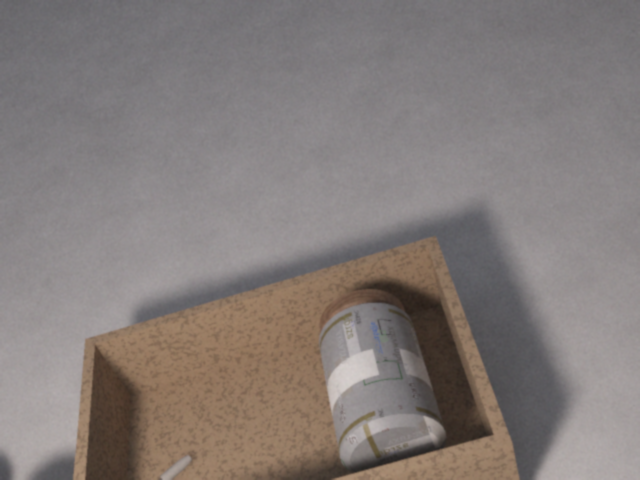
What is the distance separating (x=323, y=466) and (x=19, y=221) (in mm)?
524

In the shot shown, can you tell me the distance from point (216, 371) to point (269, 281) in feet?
0.357

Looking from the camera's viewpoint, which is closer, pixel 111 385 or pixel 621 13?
pixel 111 385

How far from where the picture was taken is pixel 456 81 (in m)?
0.961

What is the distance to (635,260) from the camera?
0.715 meters

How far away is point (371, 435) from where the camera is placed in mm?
576

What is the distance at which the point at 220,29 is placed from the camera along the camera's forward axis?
1194 mm

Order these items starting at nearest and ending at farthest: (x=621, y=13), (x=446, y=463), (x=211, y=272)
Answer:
(x=446, y=463) < (x=211, y=272) < (x=621, y=13)

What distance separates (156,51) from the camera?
1196mm

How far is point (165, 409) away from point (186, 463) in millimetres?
67

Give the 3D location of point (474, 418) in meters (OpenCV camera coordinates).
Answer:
(0.116, 0.134, 0.644)

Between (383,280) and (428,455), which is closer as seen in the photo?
(428,455)

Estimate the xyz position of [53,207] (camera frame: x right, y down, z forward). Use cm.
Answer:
(-30.8, -3.8, 99.1)

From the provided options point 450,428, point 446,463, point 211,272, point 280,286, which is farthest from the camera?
point 211,272

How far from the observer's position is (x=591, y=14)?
985 millimetres

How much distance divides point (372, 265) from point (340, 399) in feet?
0.411

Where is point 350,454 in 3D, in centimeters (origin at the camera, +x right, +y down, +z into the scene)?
(2.1, 14.7, 58.8)

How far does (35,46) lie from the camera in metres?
1.310

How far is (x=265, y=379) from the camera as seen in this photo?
72.3cm

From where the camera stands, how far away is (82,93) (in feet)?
3.825

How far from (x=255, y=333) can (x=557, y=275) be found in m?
0.259

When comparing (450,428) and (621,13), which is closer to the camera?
(450,428)

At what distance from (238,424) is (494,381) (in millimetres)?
208
